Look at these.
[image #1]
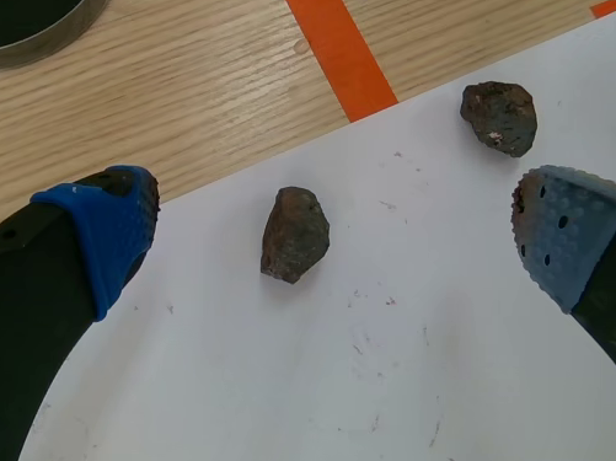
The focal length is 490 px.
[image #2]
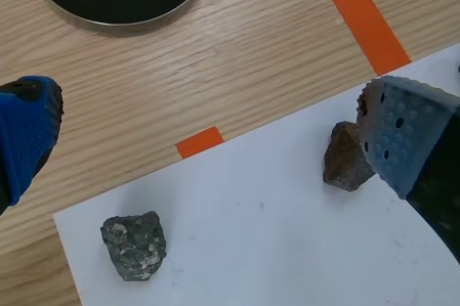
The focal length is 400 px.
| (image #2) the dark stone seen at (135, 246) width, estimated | 0.8 inches. |
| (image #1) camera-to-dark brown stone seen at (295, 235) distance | 5.3 inches. |
